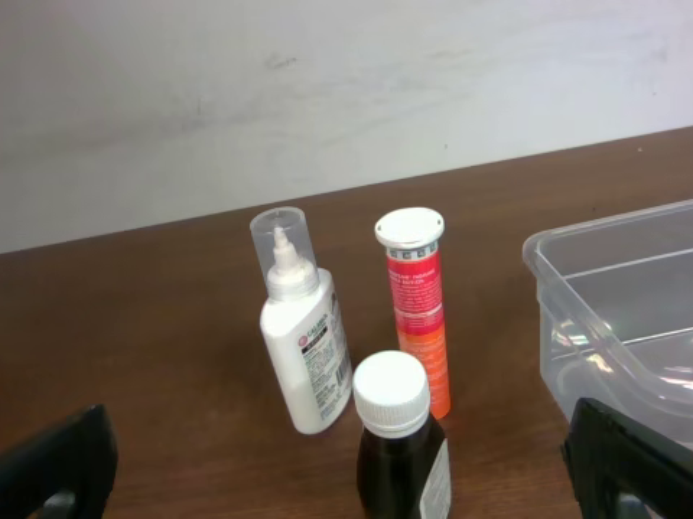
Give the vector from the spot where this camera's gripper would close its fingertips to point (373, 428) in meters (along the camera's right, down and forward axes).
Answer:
(0.011, 0.031, 0.085)

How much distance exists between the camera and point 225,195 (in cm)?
62.2

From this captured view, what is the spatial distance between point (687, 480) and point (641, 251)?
10.01 inches

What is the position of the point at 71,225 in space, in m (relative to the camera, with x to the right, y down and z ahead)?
(-0.374, -0.046, 0.633)

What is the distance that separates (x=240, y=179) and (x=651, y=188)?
1.566 ft

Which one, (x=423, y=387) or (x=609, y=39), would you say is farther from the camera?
(x=609, y=39)

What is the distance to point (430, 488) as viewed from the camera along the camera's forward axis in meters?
0.20

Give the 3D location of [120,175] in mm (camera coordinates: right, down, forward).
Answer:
(-292, -109, 602)

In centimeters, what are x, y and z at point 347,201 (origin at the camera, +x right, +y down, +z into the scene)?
(0.1, -7.4, 59.3)

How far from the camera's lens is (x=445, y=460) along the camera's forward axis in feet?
0.67

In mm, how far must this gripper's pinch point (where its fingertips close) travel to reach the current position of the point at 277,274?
161

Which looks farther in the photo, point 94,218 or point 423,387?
point 94,218

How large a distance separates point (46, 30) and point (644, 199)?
2.191ft

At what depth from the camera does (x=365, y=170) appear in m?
0.62

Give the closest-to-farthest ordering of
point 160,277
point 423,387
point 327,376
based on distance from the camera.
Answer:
point 423,387, point 327,376, point 160,277

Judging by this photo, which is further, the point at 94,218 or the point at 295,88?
the point at 94,218

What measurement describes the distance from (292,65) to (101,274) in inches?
12.96

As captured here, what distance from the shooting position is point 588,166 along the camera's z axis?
0.56 metres

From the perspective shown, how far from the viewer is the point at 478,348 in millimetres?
340

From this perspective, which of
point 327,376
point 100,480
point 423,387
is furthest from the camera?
point 327,376

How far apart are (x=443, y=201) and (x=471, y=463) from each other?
339mm

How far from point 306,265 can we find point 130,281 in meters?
0.34

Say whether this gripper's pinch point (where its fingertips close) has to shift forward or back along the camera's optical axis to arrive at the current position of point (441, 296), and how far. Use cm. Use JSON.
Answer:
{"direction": "forward", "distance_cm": 15.2}

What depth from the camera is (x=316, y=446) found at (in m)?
0.29

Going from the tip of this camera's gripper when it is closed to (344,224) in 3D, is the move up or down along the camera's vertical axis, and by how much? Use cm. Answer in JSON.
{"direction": "up", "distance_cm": 7.5}

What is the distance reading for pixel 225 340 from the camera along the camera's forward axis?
39.6cm

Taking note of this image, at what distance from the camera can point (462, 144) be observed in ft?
1.99
